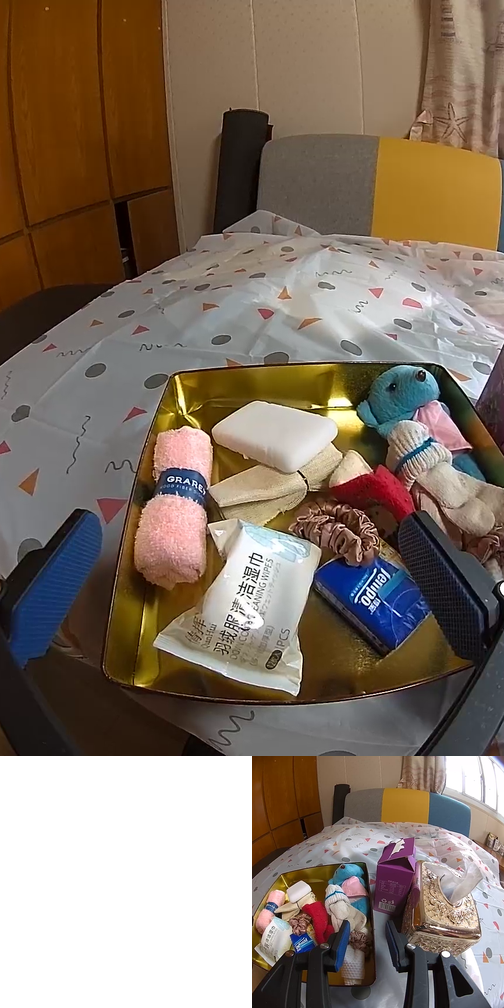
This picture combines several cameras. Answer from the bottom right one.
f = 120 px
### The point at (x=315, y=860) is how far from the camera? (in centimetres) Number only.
43.0

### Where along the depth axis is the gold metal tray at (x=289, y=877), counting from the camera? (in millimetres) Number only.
300

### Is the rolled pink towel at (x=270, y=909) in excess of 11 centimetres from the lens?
yes

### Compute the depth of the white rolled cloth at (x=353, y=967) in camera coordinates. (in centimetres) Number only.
12.6

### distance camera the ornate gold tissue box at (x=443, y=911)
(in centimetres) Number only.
13.4

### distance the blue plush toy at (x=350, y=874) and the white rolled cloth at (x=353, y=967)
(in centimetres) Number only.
19.0

